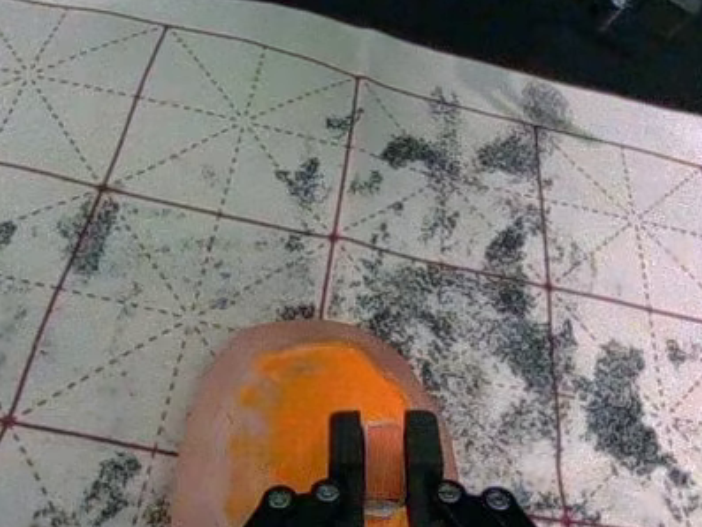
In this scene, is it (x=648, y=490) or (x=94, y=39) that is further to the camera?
(x=94, y=39)

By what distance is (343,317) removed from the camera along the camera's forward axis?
28.2 cm

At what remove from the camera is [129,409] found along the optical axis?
0.245 metres

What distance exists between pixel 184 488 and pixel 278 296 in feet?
0.273

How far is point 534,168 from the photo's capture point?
1.142 feet

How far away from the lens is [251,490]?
228 millimetres

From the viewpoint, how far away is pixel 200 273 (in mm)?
277

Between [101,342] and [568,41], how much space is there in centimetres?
31.4

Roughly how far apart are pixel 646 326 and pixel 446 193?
0.351 feet

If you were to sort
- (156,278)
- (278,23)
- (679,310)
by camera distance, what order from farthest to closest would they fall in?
(278,23)
(679,310)
(156,278)

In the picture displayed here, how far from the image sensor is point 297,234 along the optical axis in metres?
0.297

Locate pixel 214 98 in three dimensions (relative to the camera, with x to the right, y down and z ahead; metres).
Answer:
(-0.064, -0.078, 0.323)

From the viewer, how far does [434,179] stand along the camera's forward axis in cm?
33.0

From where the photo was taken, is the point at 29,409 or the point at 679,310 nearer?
the point at 29,409

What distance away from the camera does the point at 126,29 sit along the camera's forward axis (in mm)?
333

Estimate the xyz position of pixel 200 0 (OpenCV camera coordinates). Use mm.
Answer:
(-79, -138, 355)

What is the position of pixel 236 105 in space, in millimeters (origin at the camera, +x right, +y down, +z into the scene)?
(-54, -75, 324)

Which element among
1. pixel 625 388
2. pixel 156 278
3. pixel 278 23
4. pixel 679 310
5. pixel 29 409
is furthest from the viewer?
pixel 278 23

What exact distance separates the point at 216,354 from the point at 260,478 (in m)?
0.046

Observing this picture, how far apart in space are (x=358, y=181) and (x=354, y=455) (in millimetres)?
183

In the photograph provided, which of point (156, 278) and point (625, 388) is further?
point (625, 388)

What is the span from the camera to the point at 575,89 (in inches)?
15.24

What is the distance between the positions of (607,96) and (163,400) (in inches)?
11.53
